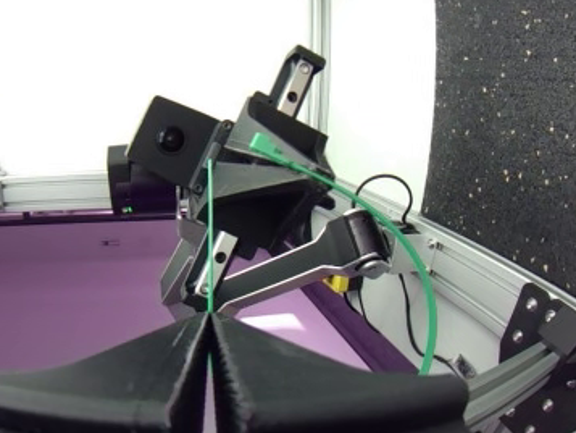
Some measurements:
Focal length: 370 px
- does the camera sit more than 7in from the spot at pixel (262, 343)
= no
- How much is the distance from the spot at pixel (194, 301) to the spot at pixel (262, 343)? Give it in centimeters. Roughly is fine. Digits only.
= 14
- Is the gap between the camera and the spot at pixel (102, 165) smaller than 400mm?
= no
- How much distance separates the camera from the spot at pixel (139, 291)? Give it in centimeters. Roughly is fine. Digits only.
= 236
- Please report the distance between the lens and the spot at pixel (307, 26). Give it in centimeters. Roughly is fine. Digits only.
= 78
